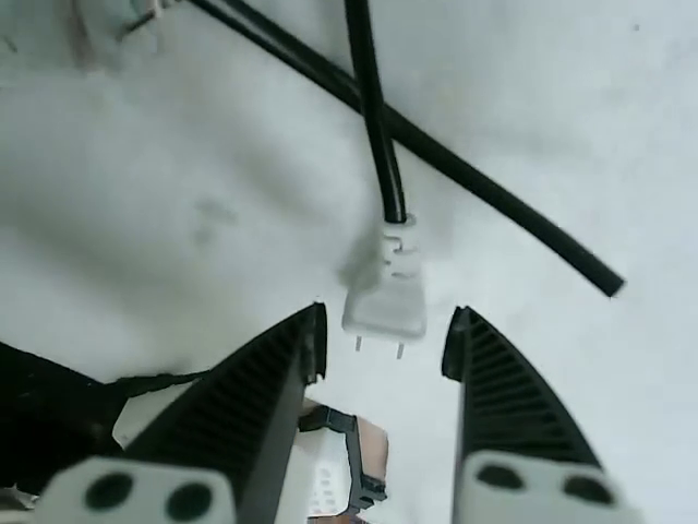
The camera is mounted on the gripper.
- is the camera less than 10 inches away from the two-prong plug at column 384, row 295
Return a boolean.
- True
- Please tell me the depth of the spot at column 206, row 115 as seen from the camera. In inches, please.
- 4.6 inches.
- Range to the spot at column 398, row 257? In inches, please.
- 5.1 inches.
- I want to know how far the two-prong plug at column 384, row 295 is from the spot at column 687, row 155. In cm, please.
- 7.5 centimetres.
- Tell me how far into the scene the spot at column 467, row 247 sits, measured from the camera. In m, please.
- 0.130 metres.
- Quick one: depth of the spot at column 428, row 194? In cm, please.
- 12.1 centimetres.
